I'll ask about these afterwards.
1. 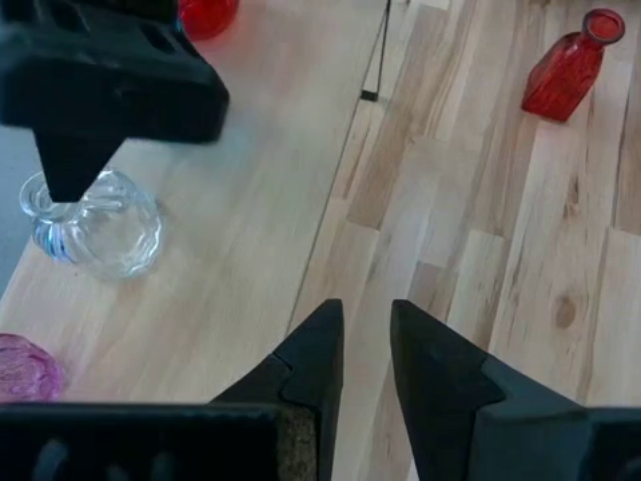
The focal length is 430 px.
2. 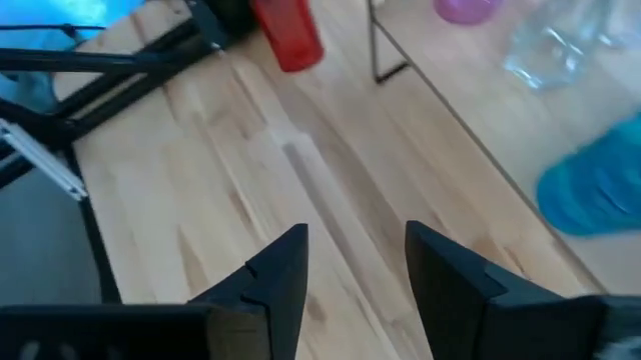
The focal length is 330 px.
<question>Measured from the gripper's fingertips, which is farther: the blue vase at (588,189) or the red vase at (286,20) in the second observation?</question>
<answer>the red vase</answer>
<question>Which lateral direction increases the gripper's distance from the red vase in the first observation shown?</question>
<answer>left</answer>
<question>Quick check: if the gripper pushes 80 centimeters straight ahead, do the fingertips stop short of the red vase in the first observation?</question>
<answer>no</answer>
